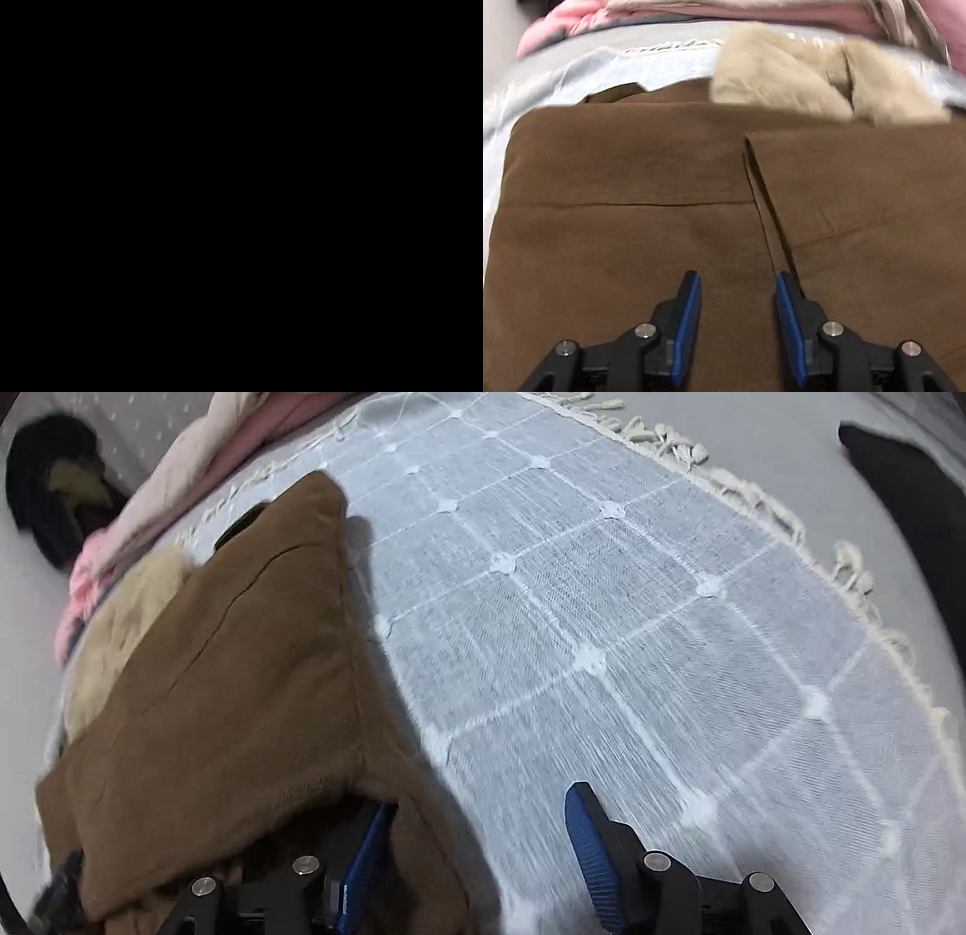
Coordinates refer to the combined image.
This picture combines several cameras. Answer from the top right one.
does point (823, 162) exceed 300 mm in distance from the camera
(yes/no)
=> No
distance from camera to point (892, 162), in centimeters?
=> 15.3 cm
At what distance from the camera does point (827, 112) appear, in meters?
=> 0.190 m
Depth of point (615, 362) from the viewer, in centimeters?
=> 6.2 cm
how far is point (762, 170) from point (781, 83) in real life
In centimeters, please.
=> 9.4 cm
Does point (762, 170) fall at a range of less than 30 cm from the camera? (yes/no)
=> Yes
